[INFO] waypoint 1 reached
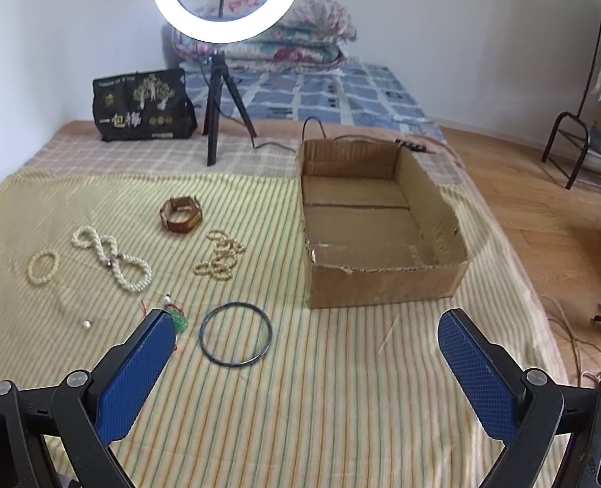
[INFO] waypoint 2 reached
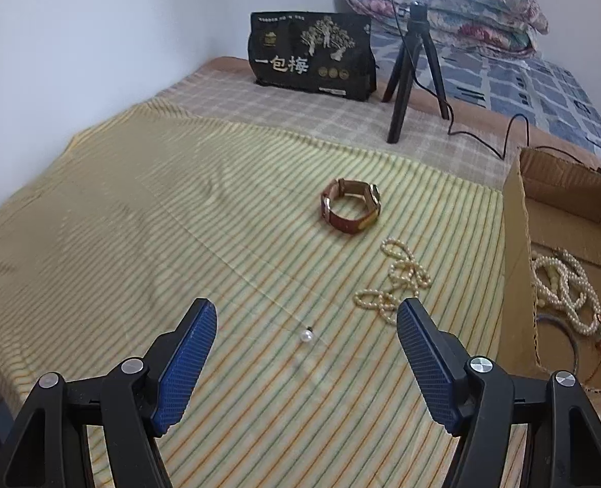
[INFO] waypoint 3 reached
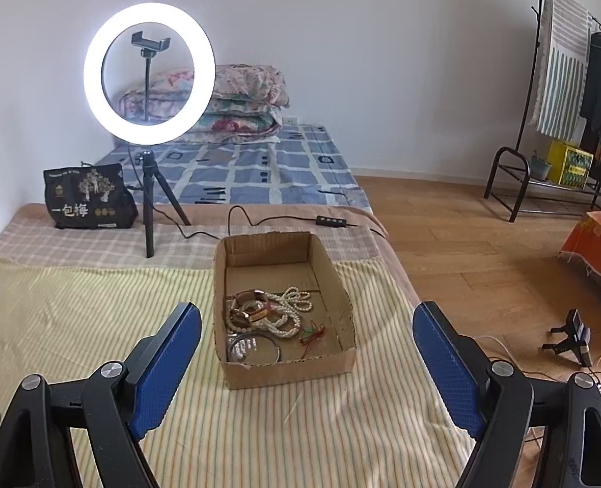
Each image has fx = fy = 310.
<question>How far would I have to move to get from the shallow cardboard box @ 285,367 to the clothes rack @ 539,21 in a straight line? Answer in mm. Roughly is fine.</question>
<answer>2017 millimeters.</answer>
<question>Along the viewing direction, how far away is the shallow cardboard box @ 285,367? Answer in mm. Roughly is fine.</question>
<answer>329 millimeters.</answer>
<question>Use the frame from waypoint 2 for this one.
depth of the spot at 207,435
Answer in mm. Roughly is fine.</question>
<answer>174 millimeters.</answer>
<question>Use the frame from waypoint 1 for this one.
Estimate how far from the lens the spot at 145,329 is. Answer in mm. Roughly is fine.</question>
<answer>89 millimeters.</answer>
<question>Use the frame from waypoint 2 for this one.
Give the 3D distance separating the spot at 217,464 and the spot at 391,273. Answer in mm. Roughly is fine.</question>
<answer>194 millimeters.</answer>
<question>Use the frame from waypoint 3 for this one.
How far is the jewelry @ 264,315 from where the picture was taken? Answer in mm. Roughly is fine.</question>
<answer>424 millimeters.</answer>
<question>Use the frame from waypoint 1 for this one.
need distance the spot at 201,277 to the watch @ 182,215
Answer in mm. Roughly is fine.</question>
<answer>120 millimeters.</answer>
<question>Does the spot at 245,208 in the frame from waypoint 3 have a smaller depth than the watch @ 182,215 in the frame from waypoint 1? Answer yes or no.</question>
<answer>No.</answer>
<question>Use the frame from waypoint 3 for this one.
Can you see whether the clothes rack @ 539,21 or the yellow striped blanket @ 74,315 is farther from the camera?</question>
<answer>The clothes rack.</answer>
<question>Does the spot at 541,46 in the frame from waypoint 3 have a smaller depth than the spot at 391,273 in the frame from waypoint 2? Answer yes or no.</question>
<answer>No.</answer>
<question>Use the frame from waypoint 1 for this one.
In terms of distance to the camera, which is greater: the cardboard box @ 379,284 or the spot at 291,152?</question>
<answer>The spot at 291,152.</answer>
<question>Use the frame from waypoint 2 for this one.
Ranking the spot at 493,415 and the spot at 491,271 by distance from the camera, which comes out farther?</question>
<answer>The spot at 491,271.</answer>
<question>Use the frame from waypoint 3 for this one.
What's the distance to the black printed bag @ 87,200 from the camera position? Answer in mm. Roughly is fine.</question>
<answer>582 millimeters.</answer>
